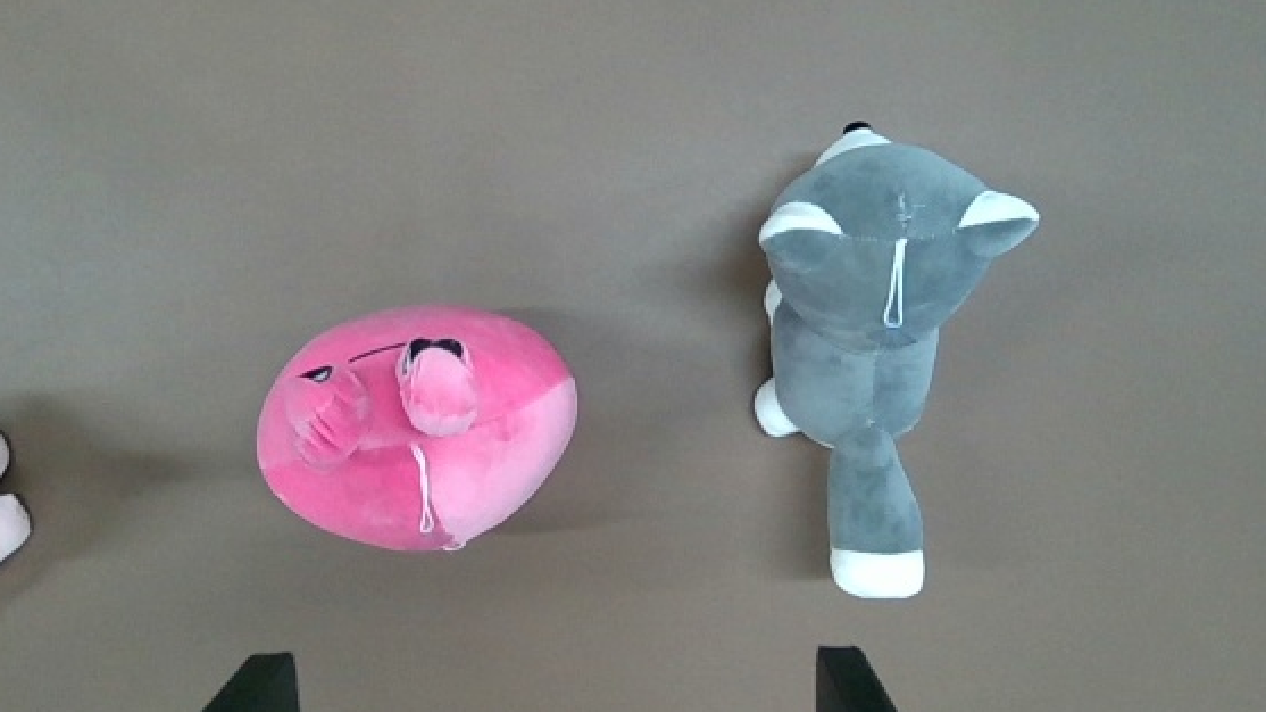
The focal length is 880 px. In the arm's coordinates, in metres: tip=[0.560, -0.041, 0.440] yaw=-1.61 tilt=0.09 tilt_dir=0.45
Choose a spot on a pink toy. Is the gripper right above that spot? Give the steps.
Pink toy: pixel (417, 421)
Where the gripper would land: (624, 407)
Offset right in the image ≈ -0.097 m
Offset up in the image ≈ 0.014 m
Image right, in the arm's axes = (cos(yaw), sin(yaw)) = (cos(-1.61), sin(-1.61)) = (-0.039, -0.999)
Image up, in the arm's axes = (-sin(yaw), cos(yaw)) = (0.999, -0.039)
Move = offset right × image right + offset up × image up = -0.097 × (-0.039, -0.999) + 0.014 × (0.999, -0.039) = (0.018, 0.096) m
Goal = tip + move = (0.560, -0.041) + (0.018, 0.096) = (0.578, 0.055) m
Length of the move = √(0.018² + 0.096²) = 0.098 m
Lined up (within 0.02 m)? 0.098 ≥ 0.02, so no
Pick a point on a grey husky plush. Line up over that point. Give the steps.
Grey husky plush: pixel (880, 237)
Where the gripper would land: (624, 407)
Offset right in the image ≈ 0.135 m
Offset up in the image ≈ 0.101 m
Image right, in the arm's axes = (cos(yaw), sin(yaw)) = (cos(-1.61), sin(-1.61)) = (-0.039, -0.999)
Image up, in the arm's axes = (-sin(yaw), cos(yaw)) = (0.999, -0.039)
Move = offset right × image right + offset up × image up = 0.135 × (-0.039, -0.999) + 0.101 × (0.999, -0.039) = (0.096, -0.139) m
Goal = tip + move = (0.560, -0.041) + (0.096, -0.139) = (0.656, -0.180) m
Length of the move = √(0.096² + (-0.139)²) = 0.169 m
Lined up before moving (within 0.02 m)? 0.169 ≥ 0.02, so no
